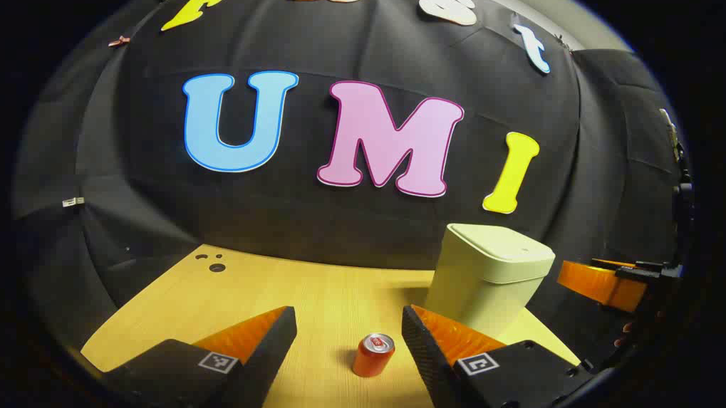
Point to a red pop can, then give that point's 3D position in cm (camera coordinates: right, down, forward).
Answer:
[373, 355], at (2.2, 27.4, 29.0)

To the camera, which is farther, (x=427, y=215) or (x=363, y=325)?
(x=427, y=215)

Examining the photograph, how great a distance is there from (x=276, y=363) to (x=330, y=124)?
558 millimetres

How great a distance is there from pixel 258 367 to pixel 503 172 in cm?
70.9

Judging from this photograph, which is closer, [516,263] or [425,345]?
[425,345]

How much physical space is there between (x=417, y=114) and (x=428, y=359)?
0.590 meters

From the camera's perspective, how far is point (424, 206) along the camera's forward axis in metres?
0.637

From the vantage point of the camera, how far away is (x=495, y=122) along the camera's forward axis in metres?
0.521

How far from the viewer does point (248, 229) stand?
63.0 centimetres

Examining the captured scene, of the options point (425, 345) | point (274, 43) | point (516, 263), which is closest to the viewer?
point (425, 345)

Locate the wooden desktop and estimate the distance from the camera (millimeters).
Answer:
(318,288), 595 millimeters

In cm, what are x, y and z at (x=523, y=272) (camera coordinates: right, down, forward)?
(27.6, 12.8, 30.2)

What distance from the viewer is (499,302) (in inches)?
12.76

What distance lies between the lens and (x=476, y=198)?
596mm

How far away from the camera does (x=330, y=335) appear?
1.400 feet

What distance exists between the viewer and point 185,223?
0.585m

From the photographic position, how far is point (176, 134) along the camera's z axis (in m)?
0.463

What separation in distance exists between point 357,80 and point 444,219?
493 millimetres

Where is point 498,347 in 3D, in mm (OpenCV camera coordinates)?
(64, 73, 70)

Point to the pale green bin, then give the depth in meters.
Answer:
[490,273], 0.302 meters
